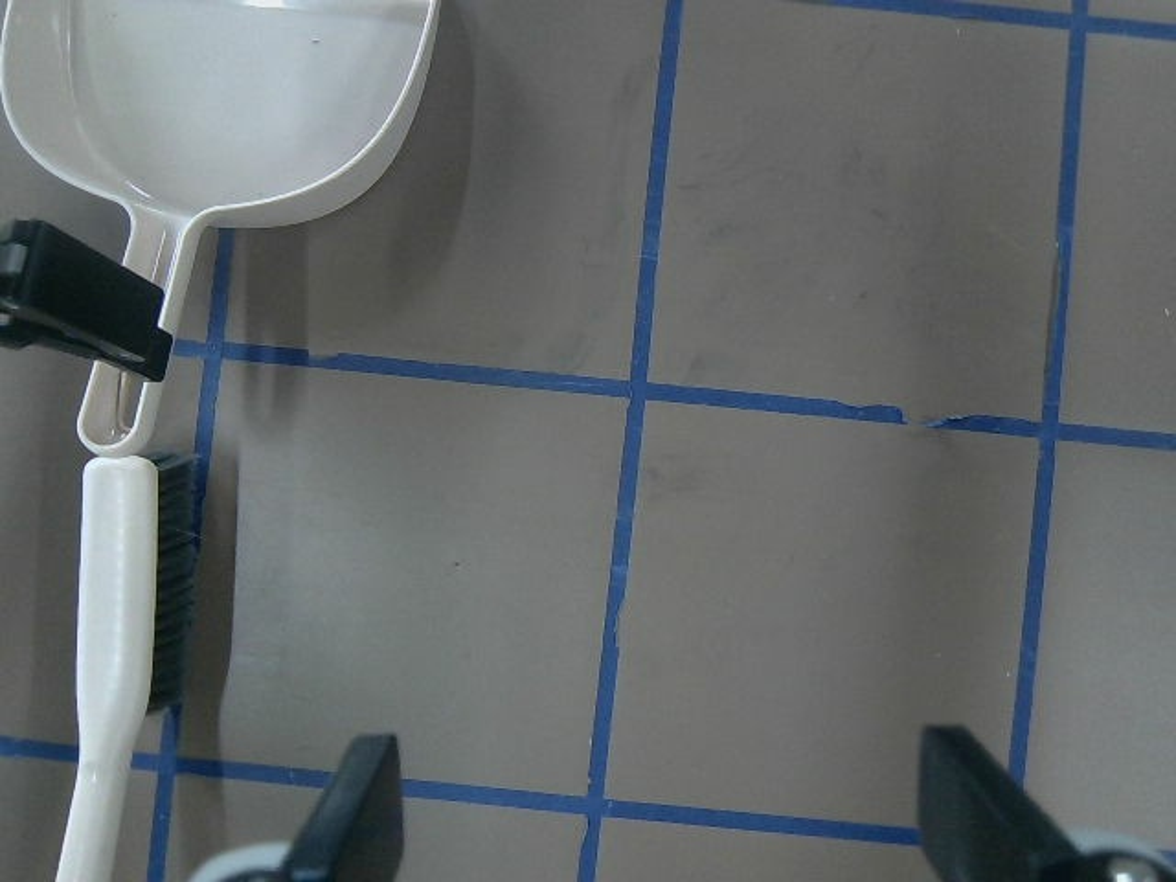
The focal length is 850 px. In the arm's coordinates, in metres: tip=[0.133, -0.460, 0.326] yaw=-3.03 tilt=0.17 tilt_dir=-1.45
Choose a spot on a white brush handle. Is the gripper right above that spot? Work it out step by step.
White brush handle: pixel (120, 487)
Spot straight below the gripper: (617, 588)
Gap right in the image ≈ -0.256 m
Gap up in the image ≈ 0.060 m
Image right, in the arm's axes = (cos(yaw), sin(yaw)) = (cos(-3.03), sin(-3.03)) = (-0.994, -0.111)
Image up, in the arm's axes = (-sin(yaw), cos(yaw)) = (0.111, -0.994)
Move = gap right * image right + gap up * image up = -0.256 * (-0.994, -0.111) + 0.060 * (0.111, -0.994) = (0.261, -0.031) m
Goal = tip + move = (0.133, -0.460) + (0.261, -0.031) = (0.394, -0.491) m
Distance to move = sqrt(0.261^2 + (-0.031)^2) = 0.263 m
Lined up (within 0.02 m)? 0.263 >= 0.02, so no
